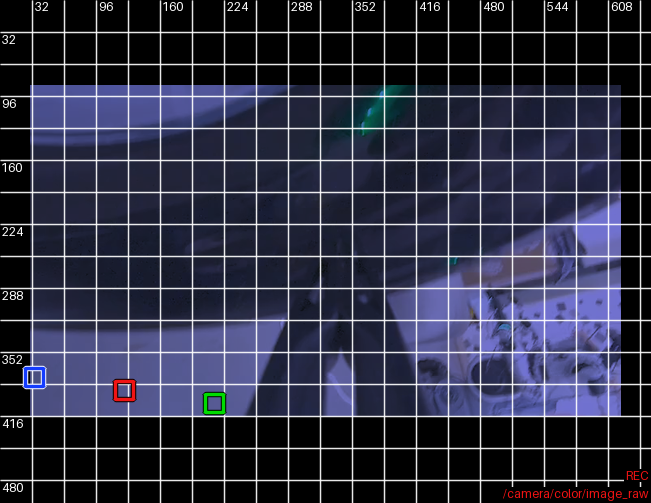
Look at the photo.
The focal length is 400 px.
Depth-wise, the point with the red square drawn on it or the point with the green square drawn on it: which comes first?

the point with the red square drawn on it

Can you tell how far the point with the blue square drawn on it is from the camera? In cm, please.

approx. 50.4cm

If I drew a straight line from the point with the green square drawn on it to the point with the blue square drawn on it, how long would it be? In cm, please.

approx. 34.0cm

